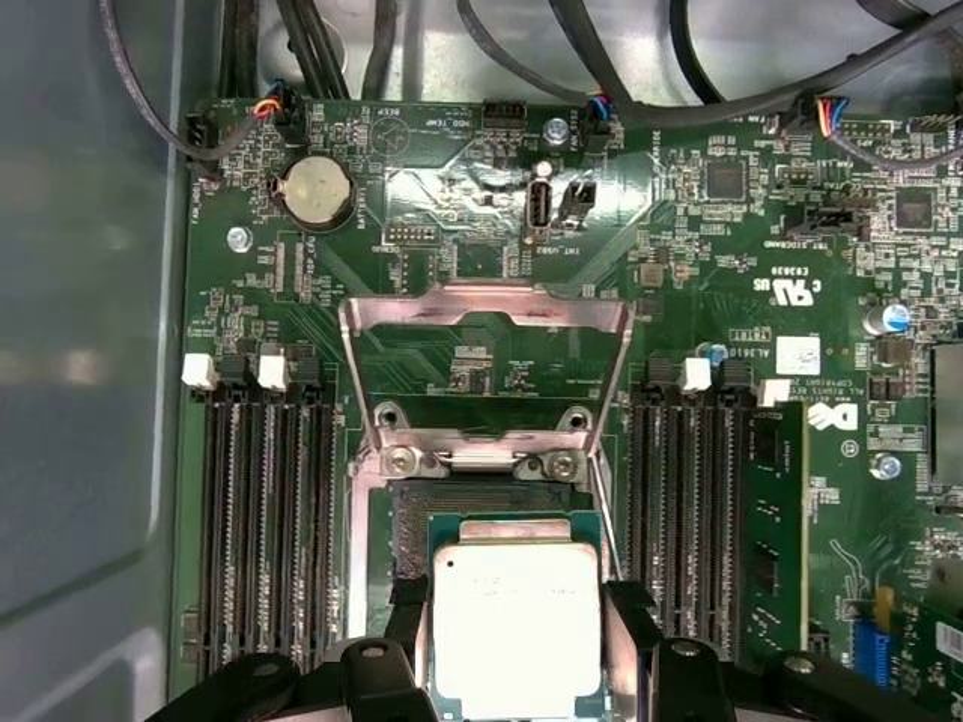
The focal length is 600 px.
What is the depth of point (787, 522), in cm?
14.9
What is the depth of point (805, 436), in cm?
14.4
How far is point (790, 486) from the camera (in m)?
0.149
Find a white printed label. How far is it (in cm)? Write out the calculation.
Position in the image: (798, 352)
Endpoints: (777, 356), (820, 356)
Size in pixels = 820 - 777 = 43 px
True size: about 1.3 cm
Depth = focal length * true size / size in pixels = 600 * 1.3 / 43 = 18.1 cm
